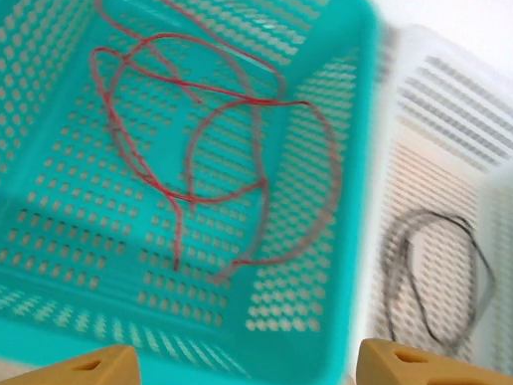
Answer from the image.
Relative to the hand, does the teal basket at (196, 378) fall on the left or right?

left

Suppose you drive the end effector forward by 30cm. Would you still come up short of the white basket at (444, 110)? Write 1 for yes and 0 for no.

1

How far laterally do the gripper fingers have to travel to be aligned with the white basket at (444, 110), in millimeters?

right 220mm

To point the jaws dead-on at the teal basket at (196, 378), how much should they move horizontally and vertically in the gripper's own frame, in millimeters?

left 23mm, down 82mm

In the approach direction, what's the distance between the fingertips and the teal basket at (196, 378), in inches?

approx. 2.6in

